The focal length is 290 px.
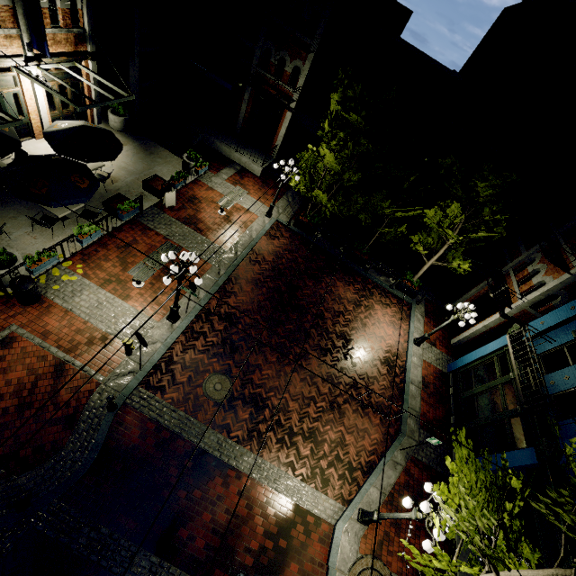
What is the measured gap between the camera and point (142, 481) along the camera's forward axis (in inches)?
313

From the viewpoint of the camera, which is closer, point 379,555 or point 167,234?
point 379,555

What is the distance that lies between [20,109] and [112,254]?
805 centimetres

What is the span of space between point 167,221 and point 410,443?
14.5 meters

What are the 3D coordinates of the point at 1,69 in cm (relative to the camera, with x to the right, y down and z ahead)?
(-1564, -1191, 1571)

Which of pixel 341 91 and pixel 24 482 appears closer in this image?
pixel 24 482

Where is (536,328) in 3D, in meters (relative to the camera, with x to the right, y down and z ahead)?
(10.19, 1.64, 11.80)

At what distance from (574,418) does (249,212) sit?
15.9 metres

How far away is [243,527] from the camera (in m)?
8.20

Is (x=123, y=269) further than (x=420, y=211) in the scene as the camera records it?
No

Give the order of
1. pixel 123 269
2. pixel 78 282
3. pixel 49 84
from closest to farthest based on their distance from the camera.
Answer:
pixel 78 282, pixel 123 269, pixel 49 84

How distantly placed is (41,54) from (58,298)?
10.7m

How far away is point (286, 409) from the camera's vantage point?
10.7 metres

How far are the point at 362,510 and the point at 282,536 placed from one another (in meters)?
2.75

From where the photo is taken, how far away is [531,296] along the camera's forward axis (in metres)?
13.2

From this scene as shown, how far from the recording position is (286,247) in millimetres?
16234

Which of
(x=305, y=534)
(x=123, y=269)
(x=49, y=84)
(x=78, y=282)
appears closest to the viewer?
(x=305, y=534)

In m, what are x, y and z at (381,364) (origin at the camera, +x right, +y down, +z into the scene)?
(4.46, 3.68, 13.78)

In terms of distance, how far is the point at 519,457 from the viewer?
9.61 m

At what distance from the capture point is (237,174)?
18.5m

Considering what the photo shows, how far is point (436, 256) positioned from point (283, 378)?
10.8 metres

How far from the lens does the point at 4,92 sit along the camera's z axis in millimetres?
11711

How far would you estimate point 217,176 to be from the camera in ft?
57.4
